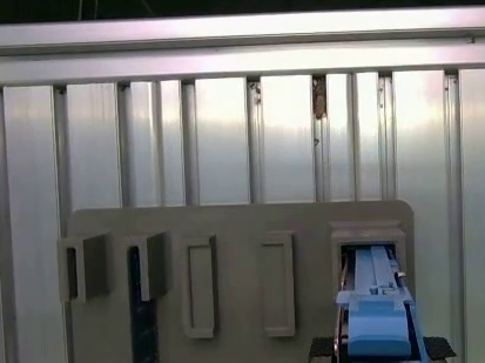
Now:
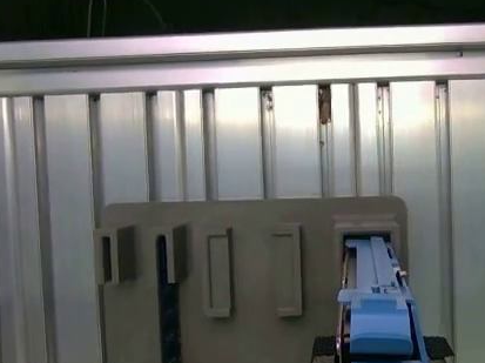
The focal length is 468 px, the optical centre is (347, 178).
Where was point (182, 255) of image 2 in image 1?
[158, 268]
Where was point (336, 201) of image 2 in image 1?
[332, 206]
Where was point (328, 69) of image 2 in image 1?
[323, 57]
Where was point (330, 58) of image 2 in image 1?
[326, 44]
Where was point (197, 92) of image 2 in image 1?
[176, 83]
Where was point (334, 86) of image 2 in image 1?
[330, 76]
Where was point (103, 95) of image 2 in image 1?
[70, 87]
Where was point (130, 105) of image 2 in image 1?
[101, 98]
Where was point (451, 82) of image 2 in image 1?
[462, 72]
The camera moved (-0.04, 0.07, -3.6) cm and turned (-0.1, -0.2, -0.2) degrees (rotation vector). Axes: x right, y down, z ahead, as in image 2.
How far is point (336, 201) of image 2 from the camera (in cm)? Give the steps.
Same point in image 1: (332, 206)
Lens distortion: small
With the camera's turn undone = (332, 206) rotated by (0.1, 0.2, 0.2) degrees = (334, 205)
Shift in y = 205 - 201 = 4 px, too small to triangulate
Depth ~ 31.3 cm
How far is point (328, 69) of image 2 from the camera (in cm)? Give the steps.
Same point in image 1: (323, 57)
Lens distortion: small
With the camera's turn undone = (323, 57) rotated by (0.1, 0.2, 0.2) degrees = (325, 56)
Shift in y = 56 - 69 = -13 px
Pixels from centre = 56 - 178 = -122 px
Depth = (focal length * move down - pixels from centre * move ahead) / shift = (468 * 0.07 - (-122) * (-3.6)) / (-13) = (32.76 - 439.2) / (-13) = -406.44 / (-13) = 31.3 cm
